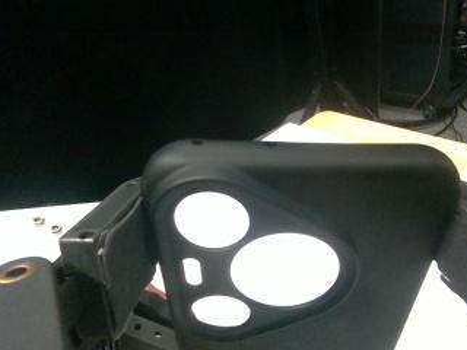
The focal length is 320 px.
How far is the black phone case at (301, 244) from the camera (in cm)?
8.4
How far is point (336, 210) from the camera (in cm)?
7.8
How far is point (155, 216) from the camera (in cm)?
7.8
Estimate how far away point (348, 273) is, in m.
0.085
